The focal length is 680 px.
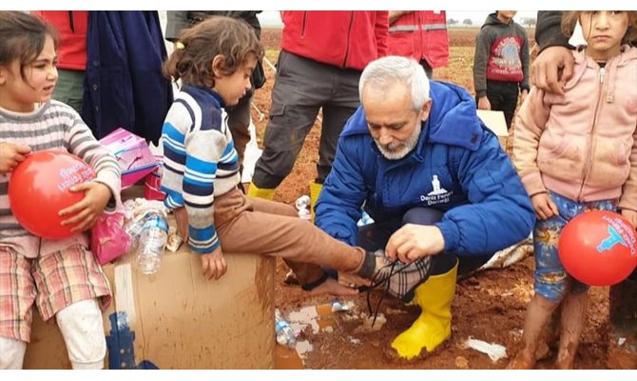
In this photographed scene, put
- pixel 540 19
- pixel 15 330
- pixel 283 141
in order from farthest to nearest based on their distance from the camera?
pixel 283 141
pixel 540 19
pixel 15 330

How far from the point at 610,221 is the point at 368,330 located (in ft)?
4.38

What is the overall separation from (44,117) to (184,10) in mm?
1735

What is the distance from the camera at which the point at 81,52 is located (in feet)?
11.5

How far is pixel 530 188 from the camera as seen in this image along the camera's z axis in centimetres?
295

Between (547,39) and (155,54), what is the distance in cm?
196

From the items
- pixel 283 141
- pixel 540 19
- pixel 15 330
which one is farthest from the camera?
pixel 283 141

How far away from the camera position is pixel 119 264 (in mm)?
2621

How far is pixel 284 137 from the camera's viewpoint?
161 inches

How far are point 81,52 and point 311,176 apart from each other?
3070 mm

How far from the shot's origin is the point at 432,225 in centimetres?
300

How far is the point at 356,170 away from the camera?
3.26 metres

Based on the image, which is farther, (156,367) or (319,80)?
(319,80)

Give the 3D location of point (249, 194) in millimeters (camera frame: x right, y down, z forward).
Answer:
(-434, 27, 4285)

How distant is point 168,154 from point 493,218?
139cm

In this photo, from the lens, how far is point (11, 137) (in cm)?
247

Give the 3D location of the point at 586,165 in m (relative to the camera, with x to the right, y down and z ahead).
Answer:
(1.11, -0.10, 2.82)

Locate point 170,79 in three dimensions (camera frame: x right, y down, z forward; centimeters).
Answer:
(-78, -59, 361)

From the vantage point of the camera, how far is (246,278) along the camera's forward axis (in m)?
2.84

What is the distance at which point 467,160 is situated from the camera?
302 cm

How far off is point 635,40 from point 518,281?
1.64m

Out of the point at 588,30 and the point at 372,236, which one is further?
the point at 372,236
